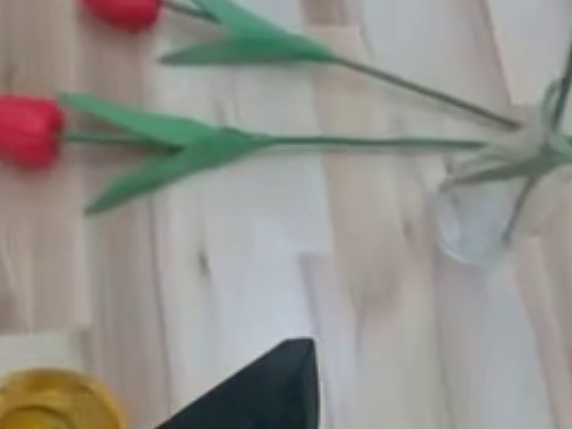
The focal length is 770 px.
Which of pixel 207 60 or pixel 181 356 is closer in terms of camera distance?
pixel 181 356

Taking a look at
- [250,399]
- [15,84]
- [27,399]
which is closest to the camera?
[250,399]

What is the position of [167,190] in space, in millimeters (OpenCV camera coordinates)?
(-63, -13, 439)

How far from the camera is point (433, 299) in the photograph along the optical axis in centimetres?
44.0

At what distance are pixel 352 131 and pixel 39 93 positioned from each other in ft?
0.576

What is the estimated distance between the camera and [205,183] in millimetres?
443

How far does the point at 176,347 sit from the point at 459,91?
0.239 m

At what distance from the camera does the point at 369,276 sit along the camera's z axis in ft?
1.439

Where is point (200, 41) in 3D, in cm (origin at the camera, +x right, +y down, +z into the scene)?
(-4.8, -10.2, 47.4)

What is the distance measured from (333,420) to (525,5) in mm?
316

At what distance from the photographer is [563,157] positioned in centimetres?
33.2

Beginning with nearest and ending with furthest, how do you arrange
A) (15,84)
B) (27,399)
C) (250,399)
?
(250,399) → (27,399) → (15,84)

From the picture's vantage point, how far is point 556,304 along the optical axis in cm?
45.0

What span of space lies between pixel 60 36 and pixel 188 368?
0.663ft

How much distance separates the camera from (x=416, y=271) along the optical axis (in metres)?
0.444

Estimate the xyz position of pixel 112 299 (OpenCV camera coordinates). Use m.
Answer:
(-0.087, 0.045, 0.414)

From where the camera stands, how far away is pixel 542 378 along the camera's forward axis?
17.02 inches

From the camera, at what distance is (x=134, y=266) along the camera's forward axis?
16.60 inches

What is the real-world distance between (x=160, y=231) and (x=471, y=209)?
0.591 feet

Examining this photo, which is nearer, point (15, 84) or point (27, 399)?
point (27, 399)

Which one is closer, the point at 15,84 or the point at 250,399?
the point at 250,399

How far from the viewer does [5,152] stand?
16.25 inches

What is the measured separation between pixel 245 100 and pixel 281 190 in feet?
0.196
